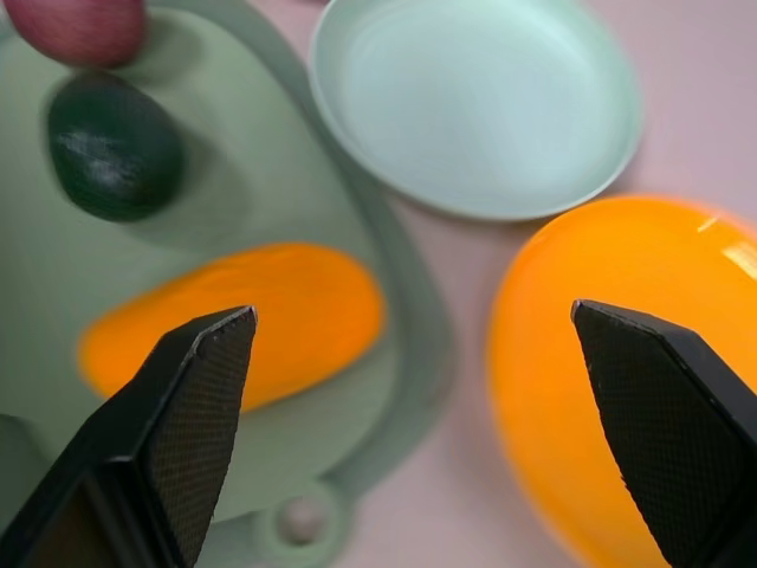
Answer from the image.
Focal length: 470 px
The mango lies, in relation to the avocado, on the right side of it in the image.
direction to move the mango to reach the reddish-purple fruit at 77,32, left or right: left
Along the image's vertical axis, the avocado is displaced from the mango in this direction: up.
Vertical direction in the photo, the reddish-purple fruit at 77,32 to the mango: down.
